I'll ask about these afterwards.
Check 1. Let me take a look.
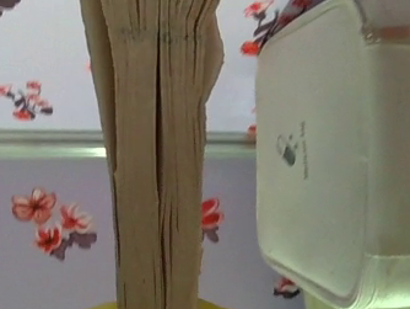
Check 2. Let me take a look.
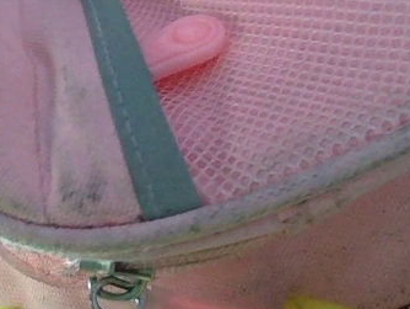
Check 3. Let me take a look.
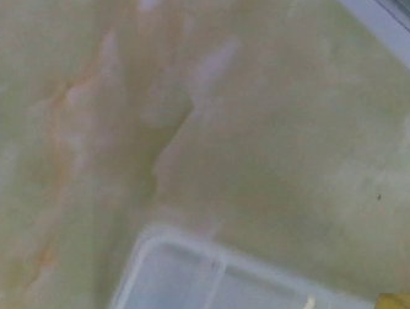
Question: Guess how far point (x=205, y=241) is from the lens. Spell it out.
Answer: One hundred twenty-eight millimetres.

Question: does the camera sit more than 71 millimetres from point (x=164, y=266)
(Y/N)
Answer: Y.

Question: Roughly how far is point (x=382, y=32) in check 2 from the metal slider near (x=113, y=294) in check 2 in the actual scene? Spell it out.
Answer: Sixty-six millimetres.

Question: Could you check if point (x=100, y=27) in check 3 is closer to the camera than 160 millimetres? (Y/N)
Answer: Y.

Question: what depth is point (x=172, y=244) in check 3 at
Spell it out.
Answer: One hundred twenty-six millimetres.

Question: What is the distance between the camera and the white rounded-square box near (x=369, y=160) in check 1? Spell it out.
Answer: Three hundred sixty-nine millimetres.

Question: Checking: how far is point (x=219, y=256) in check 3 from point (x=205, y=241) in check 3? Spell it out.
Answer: Five millimetres.

